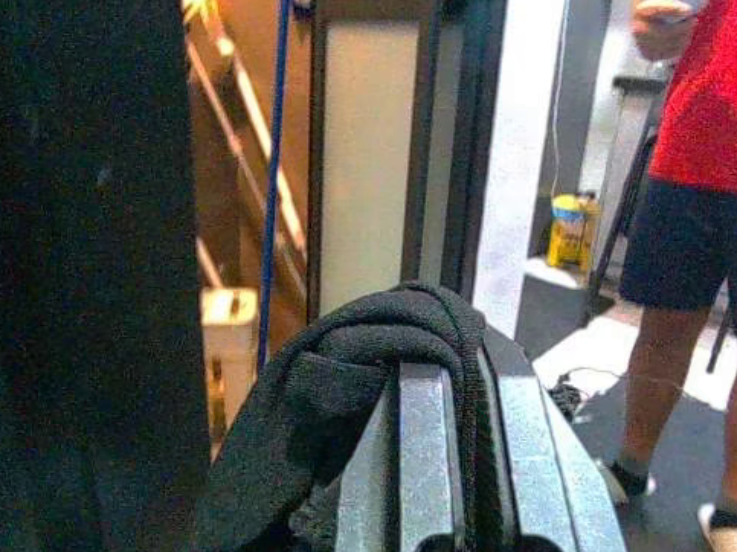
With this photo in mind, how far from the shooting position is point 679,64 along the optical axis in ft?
3.245

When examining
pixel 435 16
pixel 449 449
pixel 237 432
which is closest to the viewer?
pixel 449 449

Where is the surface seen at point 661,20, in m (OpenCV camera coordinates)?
(0.403, -0.351, 0.828)

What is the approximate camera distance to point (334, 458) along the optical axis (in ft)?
0.353

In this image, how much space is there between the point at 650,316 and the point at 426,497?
1.171 metres

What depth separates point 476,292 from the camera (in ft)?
3.880

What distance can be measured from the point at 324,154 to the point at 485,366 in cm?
113.3

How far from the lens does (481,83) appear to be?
1.014 m

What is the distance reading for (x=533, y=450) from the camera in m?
0.076

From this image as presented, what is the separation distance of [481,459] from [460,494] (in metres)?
0.013

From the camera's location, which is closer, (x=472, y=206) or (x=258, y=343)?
(x=472, y=206)

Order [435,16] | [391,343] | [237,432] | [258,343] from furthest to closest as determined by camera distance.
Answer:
[258,343], [435,16], [237,432], [391,343]

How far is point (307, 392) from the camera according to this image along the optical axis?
0.340 feet

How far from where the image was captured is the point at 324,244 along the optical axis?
1.261 m

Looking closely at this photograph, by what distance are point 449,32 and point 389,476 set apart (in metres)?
1.037

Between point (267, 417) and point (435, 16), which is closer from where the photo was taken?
point (267, 417)

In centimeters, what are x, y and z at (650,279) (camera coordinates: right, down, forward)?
(49.5, 0.7, 107.1)

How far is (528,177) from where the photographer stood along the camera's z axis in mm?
1209

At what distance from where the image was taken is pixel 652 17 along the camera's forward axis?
2.726ft

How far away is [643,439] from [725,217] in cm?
50.2

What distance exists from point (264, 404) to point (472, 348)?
0.040 meters

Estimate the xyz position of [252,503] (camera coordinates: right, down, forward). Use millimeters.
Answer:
(-21, 41, 112)

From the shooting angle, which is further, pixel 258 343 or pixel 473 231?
pixel 258 343
